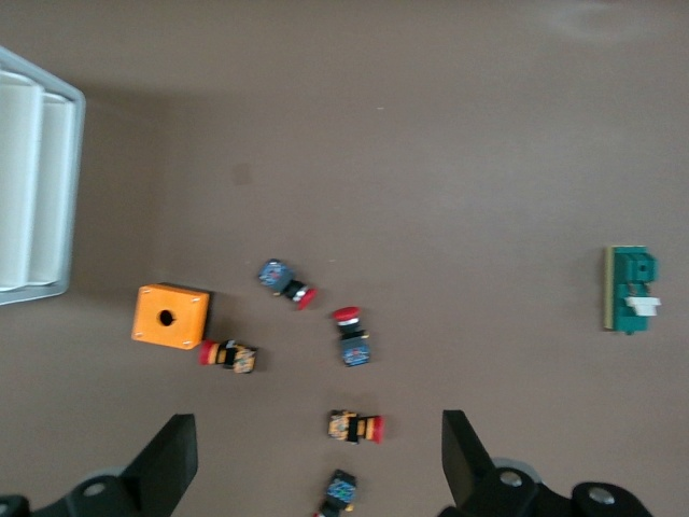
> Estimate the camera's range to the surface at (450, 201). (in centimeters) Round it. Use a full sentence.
The camera sees the surface at (450, 201) at a depth of 59 cm.
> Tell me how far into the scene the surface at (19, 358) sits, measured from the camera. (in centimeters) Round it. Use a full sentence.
Relative to the camera, the surface at (19, 358) sits at a depth of 60 cm.
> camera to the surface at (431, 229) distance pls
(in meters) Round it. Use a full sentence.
Seen from the camera, the surface at (431, 229) lies at a depth of 0.60 m.
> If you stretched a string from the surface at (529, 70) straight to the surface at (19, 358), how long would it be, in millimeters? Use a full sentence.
The direct distance between the surface at (529, 70) and the surface at (19, 358) works out to 842 mm.
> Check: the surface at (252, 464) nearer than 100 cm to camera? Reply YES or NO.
YES.
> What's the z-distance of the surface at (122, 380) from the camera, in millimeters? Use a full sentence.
The surface at (122, 380) lies at roughly 606 mm from the camera.
